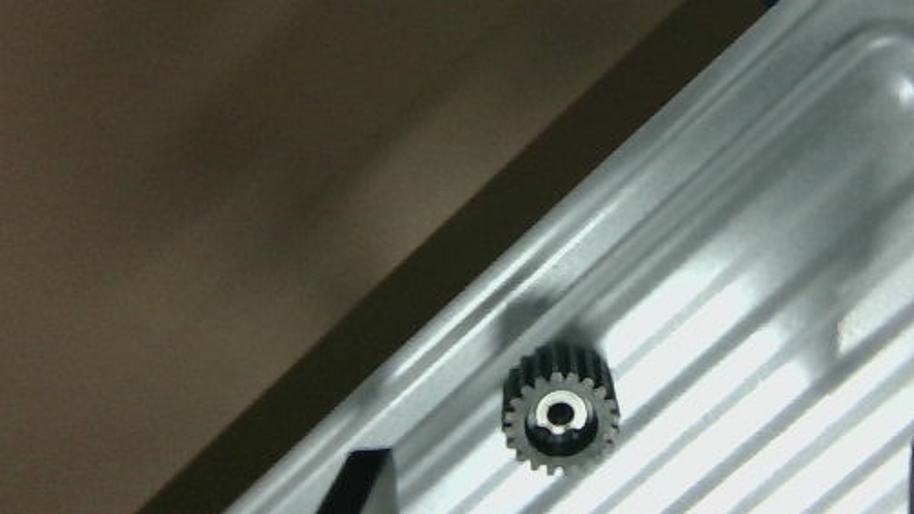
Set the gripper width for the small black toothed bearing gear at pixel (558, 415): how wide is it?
0.8 in

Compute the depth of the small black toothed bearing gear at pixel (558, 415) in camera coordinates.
6.1 in

